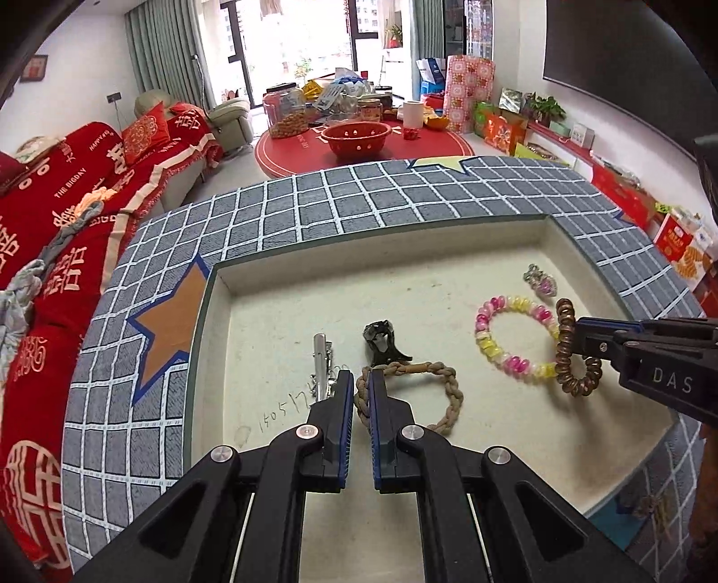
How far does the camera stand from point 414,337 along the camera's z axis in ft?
0.563

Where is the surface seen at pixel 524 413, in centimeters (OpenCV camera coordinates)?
(9.5, 6.2, 13.3)

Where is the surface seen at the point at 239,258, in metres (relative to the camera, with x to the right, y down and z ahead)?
(-0.090, -0.035, 0.187)

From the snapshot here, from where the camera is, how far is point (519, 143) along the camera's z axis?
1.613m

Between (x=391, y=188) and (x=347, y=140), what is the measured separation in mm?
375

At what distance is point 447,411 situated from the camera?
0.138 meters

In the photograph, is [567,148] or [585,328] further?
[567,148]

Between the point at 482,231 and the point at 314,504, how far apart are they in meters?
0.221

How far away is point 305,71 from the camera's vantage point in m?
3.016

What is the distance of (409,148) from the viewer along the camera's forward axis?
26.84 inches

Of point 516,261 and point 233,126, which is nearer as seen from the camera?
point 516,261

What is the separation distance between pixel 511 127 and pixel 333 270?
218.8cm

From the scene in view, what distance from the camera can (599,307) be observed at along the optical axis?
0.162 meters

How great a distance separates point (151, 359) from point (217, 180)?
2055mm

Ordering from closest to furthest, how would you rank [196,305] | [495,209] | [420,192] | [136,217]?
[196,305], [495,209], [420,192], [136,217]

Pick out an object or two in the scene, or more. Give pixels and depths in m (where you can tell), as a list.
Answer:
- silver hair clip (321,363): 0.155 m
- brown spiral hair tie (568,359)
- shallow cream-lined tray (216,314): 0.174 m
- silver-pink pendant (541,280): 0.182 m
- braided brown cord bracelet (449,386)
- red-covered sofa (67,202)

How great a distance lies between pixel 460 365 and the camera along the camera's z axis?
0.157 meters

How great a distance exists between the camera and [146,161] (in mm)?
1008
